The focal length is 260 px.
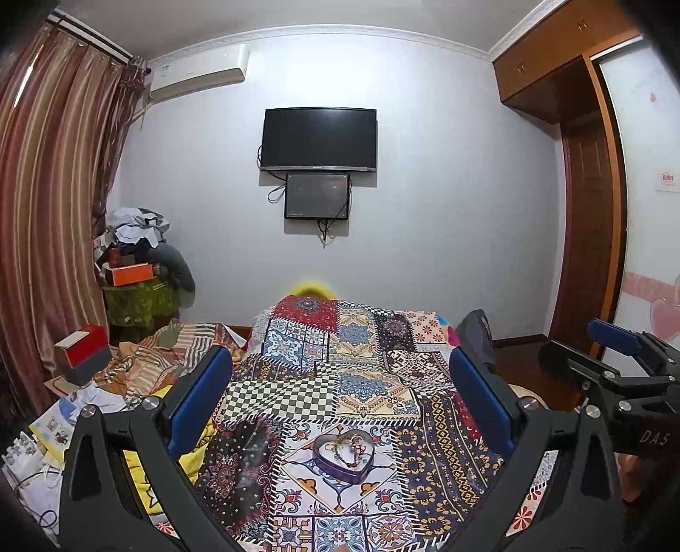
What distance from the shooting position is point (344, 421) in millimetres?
436

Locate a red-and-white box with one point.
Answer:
[80,350]

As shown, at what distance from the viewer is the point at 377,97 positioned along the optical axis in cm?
147.9

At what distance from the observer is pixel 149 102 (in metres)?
1.386

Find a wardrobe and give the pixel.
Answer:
[646,226]

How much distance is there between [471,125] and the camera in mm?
1520

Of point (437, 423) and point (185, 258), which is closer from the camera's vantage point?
point (437, 423)

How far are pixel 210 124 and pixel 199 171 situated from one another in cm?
36.3

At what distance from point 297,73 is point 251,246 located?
1280 millimetres

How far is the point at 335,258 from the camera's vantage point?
1691 mm

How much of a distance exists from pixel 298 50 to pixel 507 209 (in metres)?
1.964

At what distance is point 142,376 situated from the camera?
25.79 inches

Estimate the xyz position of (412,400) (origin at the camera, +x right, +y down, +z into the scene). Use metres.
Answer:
(0.150, 0.269, 0.493)

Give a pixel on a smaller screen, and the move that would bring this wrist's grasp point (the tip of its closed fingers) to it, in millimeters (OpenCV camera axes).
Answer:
(316, 195), offset (-151, -508, 1410)

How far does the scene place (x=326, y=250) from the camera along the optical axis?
5.508ft

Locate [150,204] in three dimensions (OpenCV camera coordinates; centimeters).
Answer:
(-145.3, -52.4, 155.3)

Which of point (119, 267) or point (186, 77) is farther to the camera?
point (186, 77)

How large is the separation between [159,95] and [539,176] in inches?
125.81

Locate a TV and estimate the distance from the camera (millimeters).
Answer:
(318, 138), 1479 millimeters

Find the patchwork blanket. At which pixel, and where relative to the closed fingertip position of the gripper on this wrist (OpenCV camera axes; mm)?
[361,382], offset (47, 213, 426)

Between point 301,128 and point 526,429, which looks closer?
point 526,429

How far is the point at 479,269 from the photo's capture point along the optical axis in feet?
5.654

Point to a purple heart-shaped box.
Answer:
(344,455)
